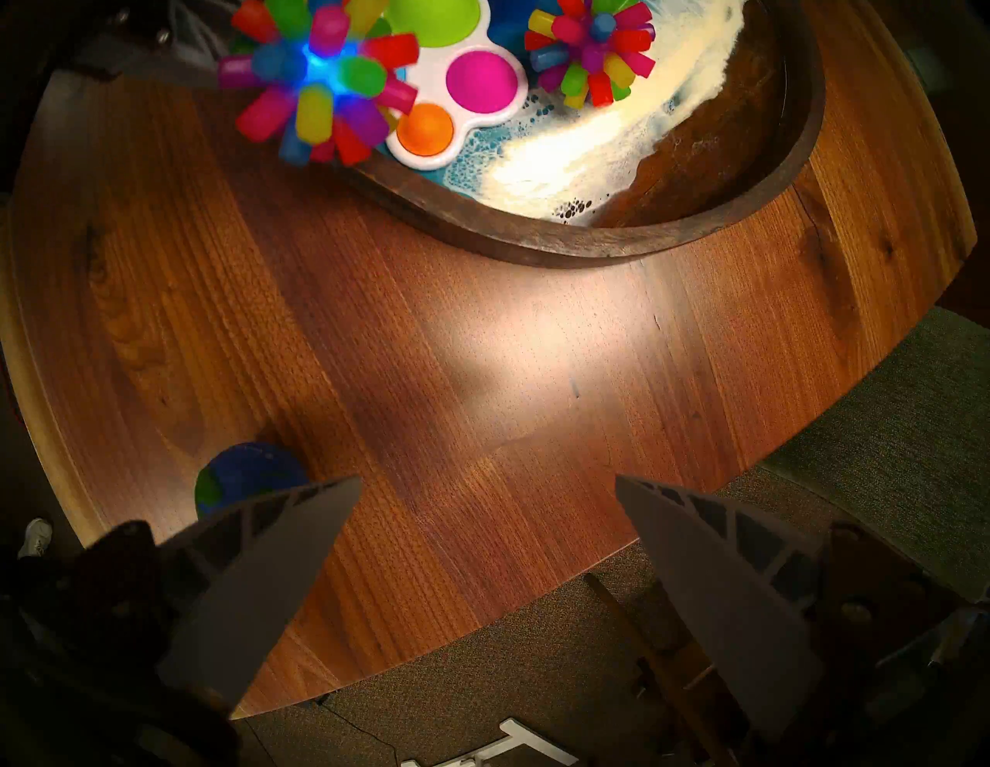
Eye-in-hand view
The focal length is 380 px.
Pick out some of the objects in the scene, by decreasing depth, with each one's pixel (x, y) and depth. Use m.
1. wooden tray: [743, 147]; 0.238 m
2. blue globe ball: [244, 471]; 0.187 m
3. colorful spiky ball: [592, 51]; 0.166 m

